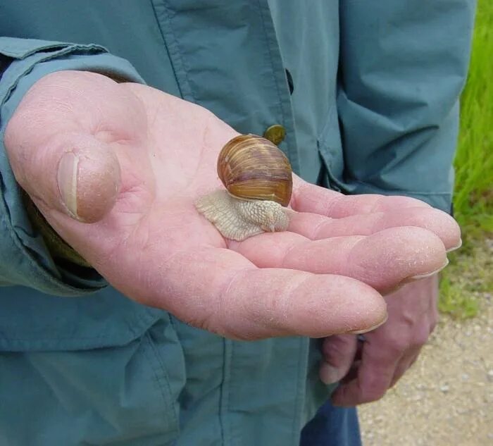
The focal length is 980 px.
Prompt: how far away is the spiral shell at <256, 170> from the camera in this shot
(in centimetres) Roughly is fine. Format: JSON
Response: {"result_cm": 48}

Prompt: So how far away from us is pixel <318, 366> in this picture in centimetres? Roughly is fine. Format: JSON
Response: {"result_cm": 54}

Prompt: Which one is deeper in the image, pixel <256, 99> or pixel <279, 263>? Format: JSON
Response: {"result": "pixel <256, 99>"}

Prompt: Depth of pixel <226, 160> from the viewer in centimetres? Roughly is fine. Format: JSON
Response: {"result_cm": 44}

